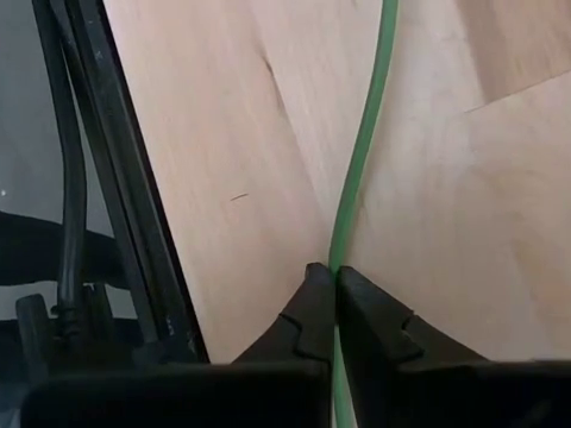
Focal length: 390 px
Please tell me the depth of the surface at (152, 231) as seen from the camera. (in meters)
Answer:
0.116
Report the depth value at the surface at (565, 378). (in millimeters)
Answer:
34
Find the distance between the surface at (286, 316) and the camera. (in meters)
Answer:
0.074
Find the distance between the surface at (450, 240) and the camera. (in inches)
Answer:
3.3
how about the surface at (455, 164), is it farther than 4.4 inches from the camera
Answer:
No.
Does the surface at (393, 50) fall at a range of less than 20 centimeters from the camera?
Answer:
Yes.
